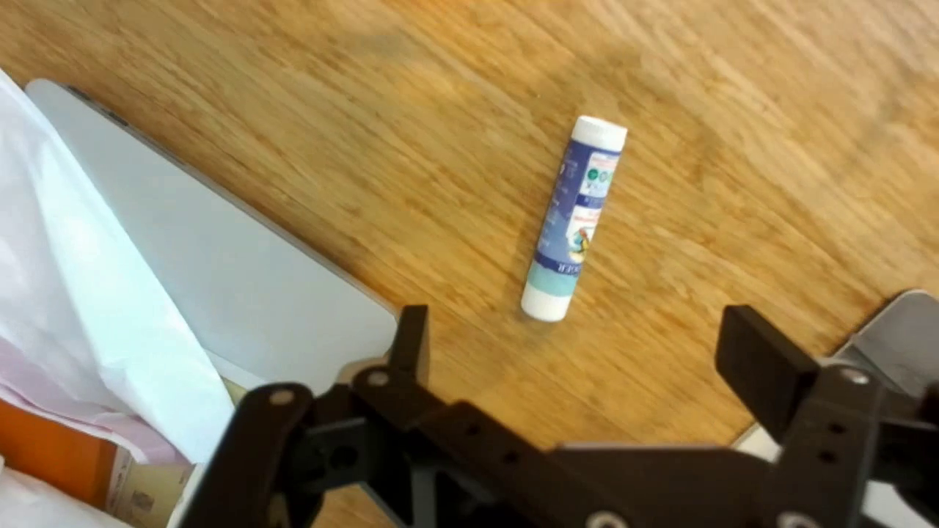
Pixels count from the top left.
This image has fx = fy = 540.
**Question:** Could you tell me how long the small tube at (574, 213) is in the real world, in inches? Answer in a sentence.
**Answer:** Tip to tip, the small tube at (574, 213) measures about 4.0 in.

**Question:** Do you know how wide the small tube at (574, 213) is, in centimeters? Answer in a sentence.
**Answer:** The breadth of the small tube at (574, 213) is about 2.4 cm.

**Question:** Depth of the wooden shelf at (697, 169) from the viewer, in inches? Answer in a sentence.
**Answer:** The wooden shelf at (697, 169) has a depth from the camera of 9.7 in.

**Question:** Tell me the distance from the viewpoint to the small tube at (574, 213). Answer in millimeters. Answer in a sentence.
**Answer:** Looking through the camera, the small tube at (574, 213) is about 250 mm away.

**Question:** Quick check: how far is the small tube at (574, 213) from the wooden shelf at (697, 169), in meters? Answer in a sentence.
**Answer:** A string stretched from the small tube at (574, 213) to the wooden shelf at (697, 169) would measure 0.060 m.

